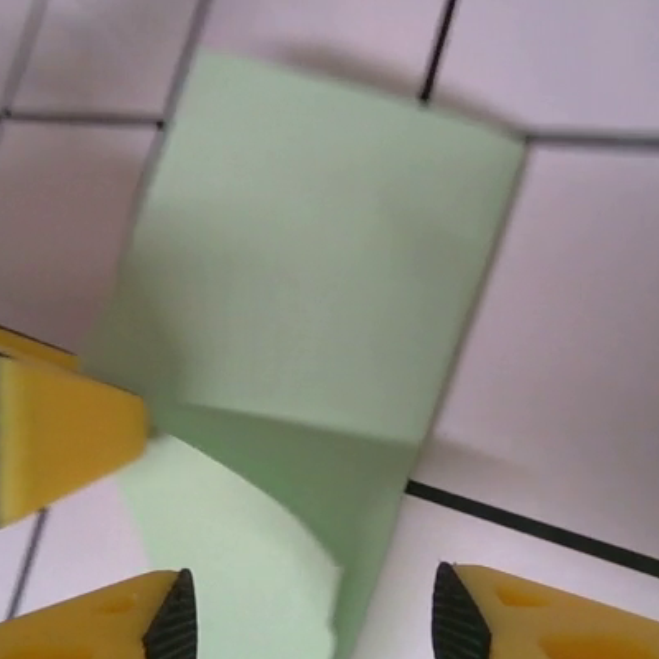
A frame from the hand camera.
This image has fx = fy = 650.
How far must I translate sideways so my jaws align with the green paper sheet at <285, 318>? left 7 millimetres
What is the forward (approach-axis) distance from the jaw tips to the green paper sheet at <285, 318>? 107 millimetres
